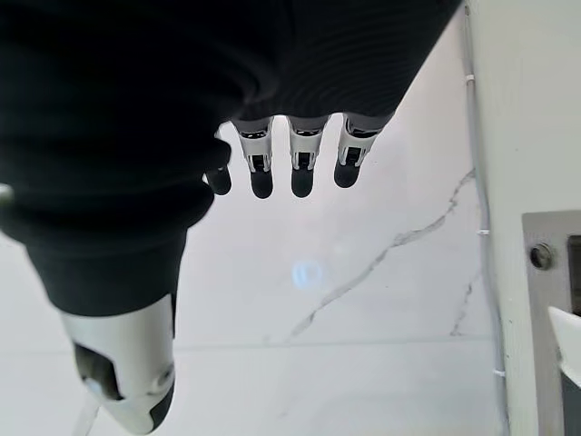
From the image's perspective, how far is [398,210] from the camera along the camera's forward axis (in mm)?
445

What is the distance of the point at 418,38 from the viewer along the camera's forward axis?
75mm

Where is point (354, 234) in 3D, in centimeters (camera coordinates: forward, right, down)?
(46.3, 12.6, 0.3)

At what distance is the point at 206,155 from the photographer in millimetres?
66

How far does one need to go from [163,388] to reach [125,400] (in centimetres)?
1.1

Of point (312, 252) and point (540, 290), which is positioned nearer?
point (540, 290)

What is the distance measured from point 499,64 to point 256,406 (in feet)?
1.924

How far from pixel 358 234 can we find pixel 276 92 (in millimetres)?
403

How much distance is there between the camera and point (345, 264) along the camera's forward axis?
46.3cm

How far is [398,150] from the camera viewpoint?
43.4 cm

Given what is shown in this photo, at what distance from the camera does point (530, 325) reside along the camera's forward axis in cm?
32.2

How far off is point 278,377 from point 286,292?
14.1 cm

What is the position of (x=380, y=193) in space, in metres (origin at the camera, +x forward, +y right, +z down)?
(0.448, 0.163, -0.061)

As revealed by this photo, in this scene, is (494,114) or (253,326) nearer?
(494,114)

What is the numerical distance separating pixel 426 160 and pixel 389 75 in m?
0.390

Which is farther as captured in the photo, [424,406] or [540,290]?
[424,406]

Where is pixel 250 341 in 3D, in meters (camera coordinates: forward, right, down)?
(0.484, -0.045, 0.185)

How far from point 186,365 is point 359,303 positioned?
31.9 cm

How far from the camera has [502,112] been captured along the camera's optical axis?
0.339 metres

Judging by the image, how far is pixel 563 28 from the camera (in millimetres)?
223

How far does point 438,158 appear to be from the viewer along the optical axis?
42.1cm
